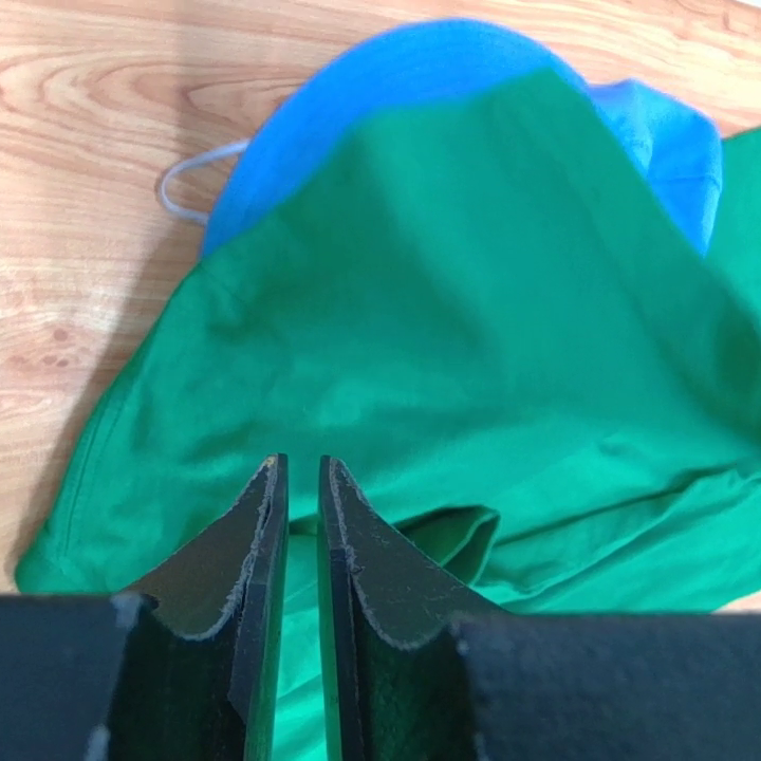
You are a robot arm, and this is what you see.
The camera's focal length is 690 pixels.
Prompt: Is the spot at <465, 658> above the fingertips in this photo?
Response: No.

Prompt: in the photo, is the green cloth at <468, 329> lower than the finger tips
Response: No.

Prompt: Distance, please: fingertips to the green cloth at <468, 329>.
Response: About 0.119 m straight-line.

